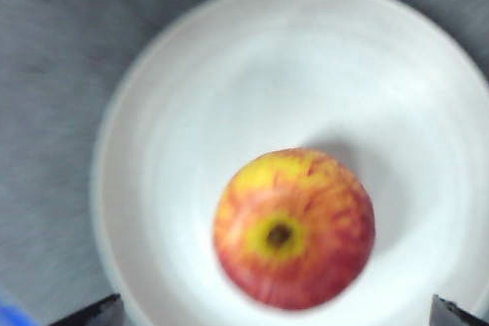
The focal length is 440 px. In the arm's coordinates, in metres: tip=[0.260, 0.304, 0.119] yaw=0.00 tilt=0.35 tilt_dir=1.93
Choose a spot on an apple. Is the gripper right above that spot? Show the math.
Apple: pixel (294, 227)
Spot straight below the gripper: (299, 281)
Error right in the picture ≈ -0.002 m
Error up in the picture ≈ 0.022 m
Picture right, in the arm's axes = (cos(yaw), sin(yaw)) = (cos(0.00), sin(0.00)) = (1.000, 0.000)
Picture up, in the arm's axes = (-sin(yaw), cos(yaw)) = (0.000, 1.000)
Move = error right × picture right + error up × picture up = -0.002 × (1.000, 0.000) + 0.022 × (0.000, 1.000) = (-0.002, 0.022) m
New position = tip + move = (0.260, 0.304) + (-0.002, 0.022) = (0.258, 0.326) m
Length of the move = √((-0.002)² + 0.022²) = 0.022 m
Lined up (within 0.02 m)? 0.022 ≥ 0.02, so no
